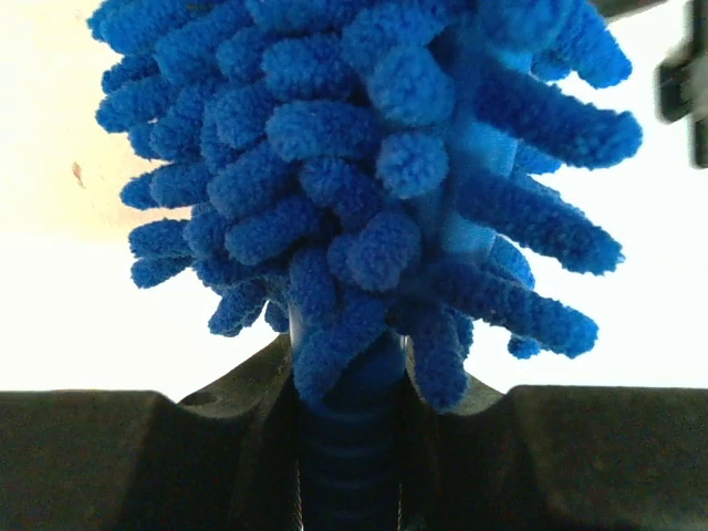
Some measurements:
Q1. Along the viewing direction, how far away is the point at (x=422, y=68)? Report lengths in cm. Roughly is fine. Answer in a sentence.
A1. Relative to the camera, the point at (x=422, y=68) sits at a depth of 6 centimeters.

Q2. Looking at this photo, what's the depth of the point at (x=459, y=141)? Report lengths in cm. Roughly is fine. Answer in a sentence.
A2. The point at (x=459, y=141) sits 6 centimeters from the camera.

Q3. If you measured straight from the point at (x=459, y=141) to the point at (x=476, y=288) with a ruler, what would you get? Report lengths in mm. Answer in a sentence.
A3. The 3D distance between the point at (x=459, y=141) and the point at (x=476, y=288) comes to 24 millimeters.

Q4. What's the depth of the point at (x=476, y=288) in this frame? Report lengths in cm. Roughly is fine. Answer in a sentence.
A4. Seen from the camera, the point at (x=476, y=288) lies at a depth of 7 centimeters.

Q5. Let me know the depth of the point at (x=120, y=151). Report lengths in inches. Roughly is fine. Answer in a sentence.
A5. Seen from the camera, the point at (x=120, y=151) lies at a depth of 8 inches.

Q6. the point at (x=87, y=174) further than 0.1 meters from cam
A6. yes

